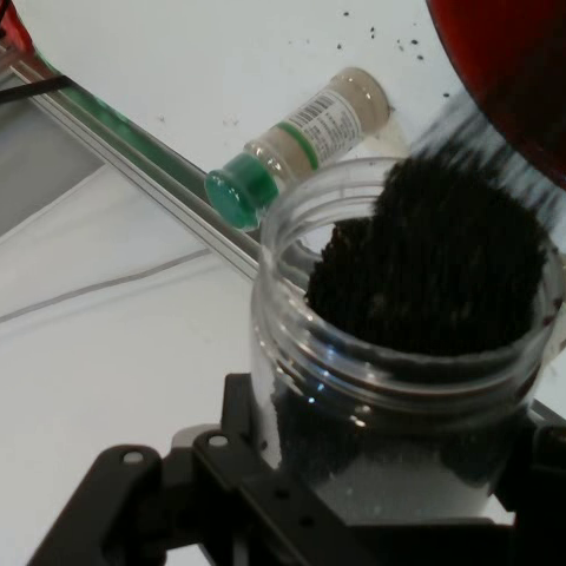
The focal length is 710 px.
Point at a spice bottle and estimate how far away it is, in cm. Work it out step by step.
Position in the image: (349, 109)
Edges: (218, 212), (378, 83)
Size in pixels = √((378 − 218)² + (212 − 83)²) = 206 px
Physical size ≈ 11.0 cm
Distance from the camera = focal length × physical size ÷ size in pixels = 710 × 11.0 ÷ 206 = 37.9 cm
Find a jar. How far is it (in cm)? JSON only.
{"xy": [400, 436], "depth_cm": 13.9}
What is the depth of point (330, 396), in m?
0.14
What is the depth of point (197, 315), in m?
0.85
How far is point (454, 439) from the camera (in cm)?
13.9
